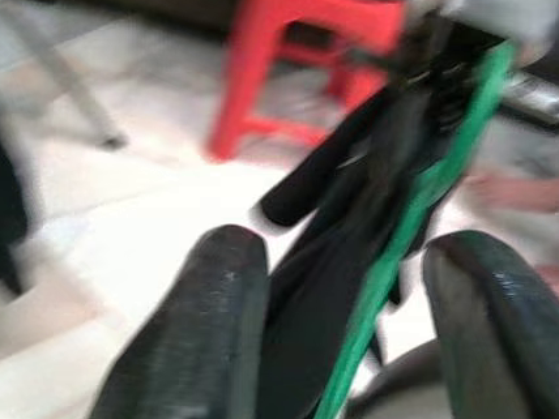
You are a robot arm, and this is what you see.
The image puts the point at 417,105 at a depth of 24.8 cm.
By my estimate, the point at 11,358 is 83.9 cm from the camera.
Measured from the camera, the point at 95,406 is 6.7 cm away.
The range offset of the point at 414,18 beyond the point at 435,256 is 15.5 cm.
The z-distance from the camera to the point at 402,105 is 25.5 cm.
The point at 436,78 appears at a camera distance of 24.1 cm.
